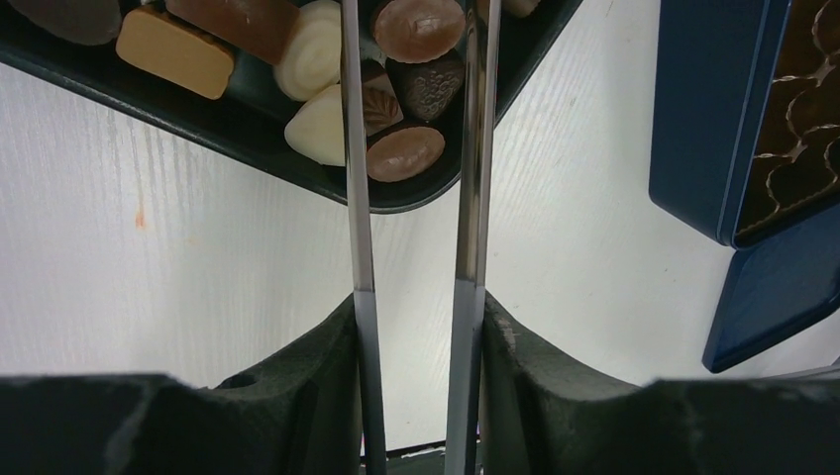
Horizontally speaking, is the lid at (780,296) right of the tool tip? Yes.
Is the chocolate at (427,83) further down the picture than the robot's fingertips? No.
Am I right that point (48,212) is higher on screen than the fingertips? Yes.
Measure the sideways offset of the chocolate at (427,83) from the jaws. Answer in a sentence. It's 0.3 cm to the right.
